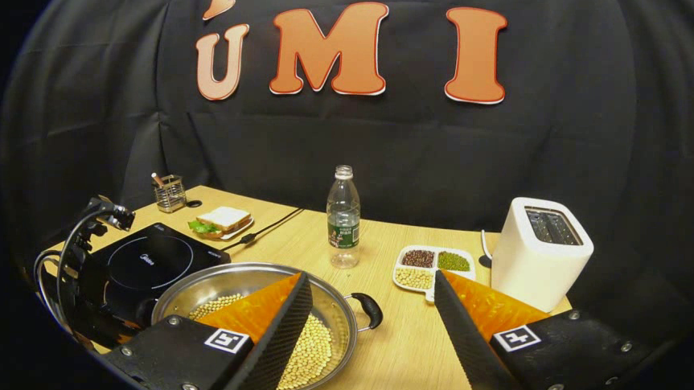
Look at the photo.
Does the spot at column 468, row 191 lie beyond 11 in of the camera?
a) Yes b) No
a
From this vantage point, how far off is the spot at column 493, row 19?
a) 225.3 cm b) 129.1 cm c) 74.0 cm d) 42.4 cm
d
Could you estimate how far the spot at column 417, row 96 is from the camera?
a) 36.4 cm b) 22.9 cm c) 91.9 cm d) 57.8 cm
d
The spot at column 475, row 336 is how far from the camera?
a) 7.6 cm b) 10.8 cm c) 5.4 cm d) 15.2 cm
a
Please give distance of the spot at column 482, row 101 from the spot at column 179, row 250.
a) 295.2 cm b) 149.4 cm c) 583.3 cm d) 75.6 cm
d
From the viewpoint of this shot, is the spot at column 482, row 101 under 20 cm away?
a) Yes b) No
b
